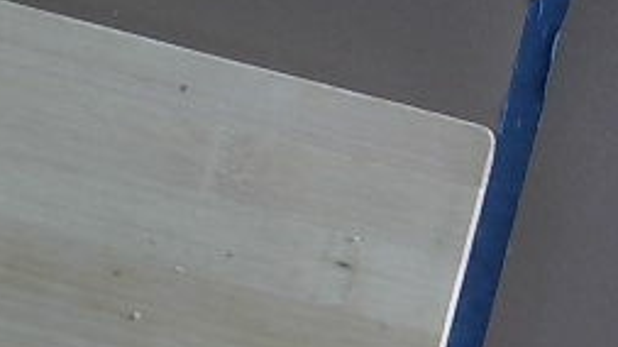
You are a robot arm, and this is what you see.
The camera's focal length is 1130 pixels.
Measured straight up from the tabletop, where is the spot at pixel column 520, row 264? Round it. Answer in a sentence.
Measured up from the tabletop, the spot at pixel column 520, row 264 is at 0 centimeters.

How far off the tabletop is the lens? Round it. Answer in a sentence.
The camera is 31 centimeters above the tabletop.

